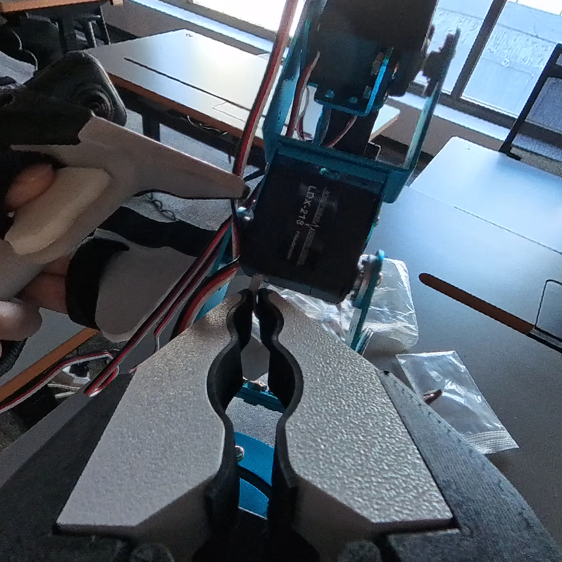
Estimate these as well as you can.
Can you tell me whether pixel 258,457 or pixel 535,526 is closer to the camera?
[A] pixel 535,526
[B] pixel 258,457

[A] pixel 535,526

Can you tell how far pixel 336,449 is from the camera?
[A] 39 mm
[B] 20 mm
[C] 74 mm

[C] 74 mm

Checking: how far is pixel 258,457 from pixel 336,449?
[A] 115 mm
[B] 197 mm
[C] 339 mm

[A] 115 mm

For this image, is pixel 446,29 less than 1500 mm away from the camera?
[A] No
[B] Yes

[A] No

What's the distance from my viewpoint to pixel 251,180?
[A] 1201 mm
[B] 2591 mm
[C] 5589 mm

[B] 2591 mm

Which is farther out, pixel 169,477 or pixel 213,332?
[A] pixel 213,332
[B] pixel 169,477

[A] pixel 213,332

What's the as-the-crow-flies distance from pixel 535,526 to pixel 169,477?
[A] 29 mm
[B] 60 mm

[B] 60 mm

